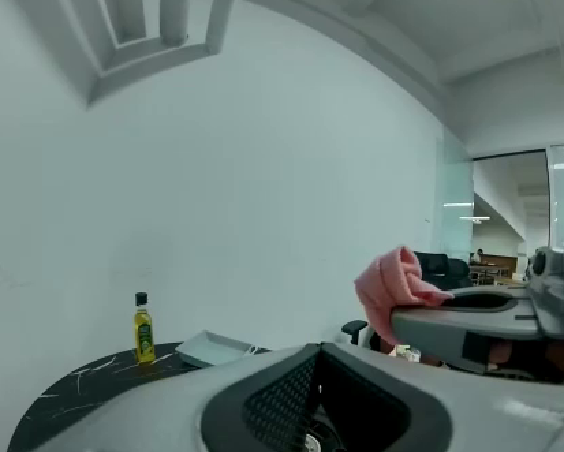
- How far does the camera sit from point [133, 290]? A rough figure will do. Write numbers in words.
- Eighty centimetres
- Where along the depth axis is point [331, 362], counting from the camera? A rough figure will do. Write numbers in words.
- Eight centimetres
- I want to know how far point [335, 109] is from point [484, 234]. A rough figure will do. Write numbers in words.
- Four hundred seventy-five centimetres
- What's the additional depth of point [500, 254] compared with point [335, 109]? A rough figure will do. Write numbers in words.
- One hundred seventy-four centimetres
